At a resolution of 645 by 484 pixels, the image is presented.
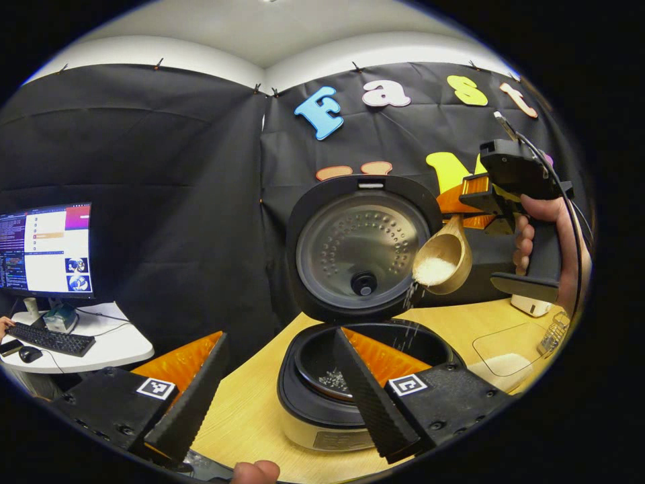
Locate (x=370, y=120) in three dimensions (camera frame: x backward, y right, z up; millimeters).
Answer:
(-752, 230, 573)

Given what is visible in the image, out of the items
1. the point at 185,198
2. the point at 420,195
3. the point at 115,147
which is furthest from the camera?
the point at 185,198

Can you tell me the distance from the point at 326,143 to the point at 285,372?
0.94 metres

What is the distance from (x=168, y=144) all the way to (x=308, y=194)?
0.74 meters

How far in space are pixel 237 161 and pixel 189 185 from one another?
0.27 metres

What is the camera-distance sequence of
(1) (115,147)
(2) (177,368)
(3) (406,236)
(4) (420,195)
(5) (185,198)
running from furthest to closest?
1. (5) (185,198)
2. (1) (115,147)
3. (3) (406,236)
4. (4) (420,195)
5. (2) (177,368)

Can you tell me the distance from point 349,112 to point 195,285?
106.1 centimetres

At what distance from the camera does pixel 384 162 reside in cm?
74.8

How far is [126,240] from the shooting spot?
49.6 centimetres

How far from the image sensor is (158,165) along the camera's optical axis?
553mm

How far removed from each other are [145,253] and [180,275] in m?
0.17

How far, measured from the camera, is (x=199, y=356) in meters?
0.09

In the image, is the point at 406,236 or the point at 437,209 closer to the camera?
the point at 437,209

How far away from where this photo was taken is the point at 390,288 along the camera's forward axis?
314 millimetres

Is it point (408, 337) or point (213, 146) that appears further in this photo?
point (213, 146)

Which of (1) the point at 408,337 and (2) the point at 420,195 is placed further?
(1) the point at 408,337

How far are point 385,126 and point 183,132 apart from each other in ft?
2.67

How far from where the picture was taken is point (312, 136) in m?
0.88

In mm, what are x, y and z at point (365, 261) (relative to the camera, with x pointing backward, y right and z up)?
(-300, 62, -31)

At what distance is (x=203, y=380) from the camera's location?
70 millimetres

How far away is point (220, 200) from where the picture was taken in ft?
2.57

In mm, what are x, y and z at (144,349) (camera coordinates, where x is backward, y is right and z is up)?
(-279, -368, -269)

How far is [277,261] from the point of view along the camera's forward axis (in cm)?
92.6
